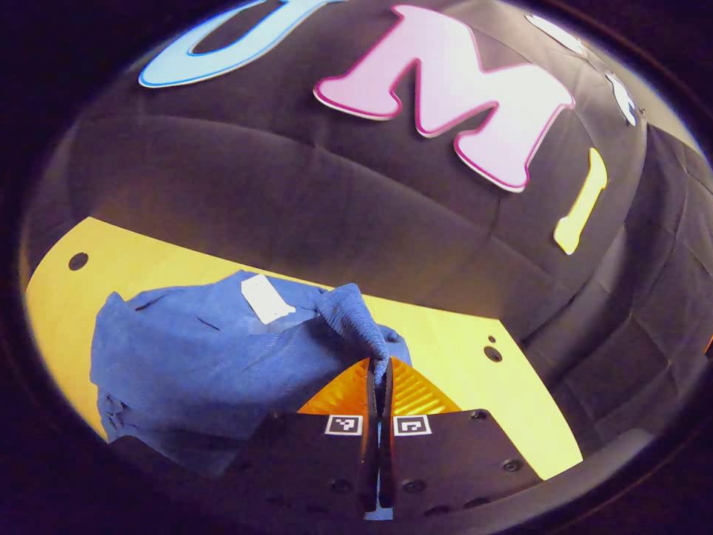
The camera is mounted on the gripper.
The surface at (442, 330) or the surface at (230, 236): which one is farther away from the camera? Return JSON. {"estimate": "surface at (442, 330)"}
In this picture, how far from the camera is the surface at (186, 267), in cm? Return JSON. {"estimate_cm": 35.4}
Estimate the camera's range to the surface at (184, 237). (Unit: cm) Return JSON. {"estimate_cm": 35.0}
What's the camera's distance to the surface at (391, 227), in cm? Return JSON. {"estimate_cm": 35.9}
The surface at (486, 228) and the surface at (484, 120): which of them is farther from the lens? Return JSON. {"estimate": "surface at (486, 228)"}
